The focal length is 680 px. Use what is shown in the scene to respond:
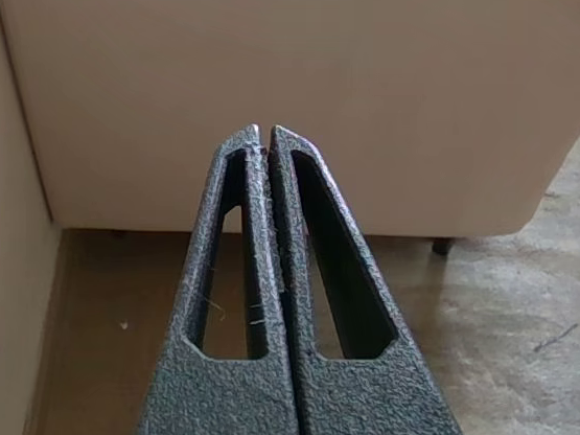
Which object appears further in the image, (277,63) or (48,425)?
(48,425)

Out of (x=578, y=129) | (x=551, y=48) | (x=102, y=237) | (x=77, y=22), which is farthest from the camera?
(x=102, y=237)

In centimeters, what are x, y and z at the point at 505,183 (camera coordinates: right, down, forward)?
(34.2, -5.7, 115.3)

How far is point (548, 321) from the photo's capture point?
4.423 ft

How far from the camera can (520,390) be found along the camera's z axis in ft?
4.114

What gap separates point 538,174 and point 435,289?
32.3cm

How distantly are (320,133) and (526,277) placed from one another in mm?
613

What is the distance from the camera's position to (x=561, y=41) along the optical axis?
3.034ft

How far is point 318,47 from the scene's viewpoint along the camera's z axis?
893 mm

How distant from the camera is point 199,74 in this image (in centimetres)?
90.9

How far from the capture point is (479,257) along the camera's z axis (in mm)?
1417

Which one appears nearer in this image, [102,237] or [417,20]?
[417,20]

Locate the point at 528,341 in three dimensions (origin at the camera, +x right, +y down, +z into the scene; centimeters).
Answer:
(42.8, 22.4, 131.7)

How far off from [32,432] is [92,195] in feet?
1.261

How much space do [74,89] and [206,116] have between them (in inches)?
7.48

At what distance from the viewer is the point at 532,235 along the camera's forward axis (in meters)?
1.468

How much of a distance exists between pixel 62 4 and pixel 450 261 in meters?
0.914

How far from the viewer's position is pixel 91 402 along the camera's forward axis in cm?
114.2

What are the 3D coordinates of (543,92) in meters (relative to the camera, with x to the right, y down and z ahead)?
(0.350, -0.176, 0.995)

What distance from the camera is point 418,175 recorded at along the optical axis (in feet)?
3.672

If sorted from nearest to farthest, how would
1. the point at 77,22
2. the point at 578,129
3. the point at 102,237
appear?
the point at 77,22, the point at 578,129, the point at 102,237

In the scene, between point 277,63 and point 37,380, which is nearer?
point 277,63

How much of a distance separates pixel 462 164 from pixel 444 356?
372mm
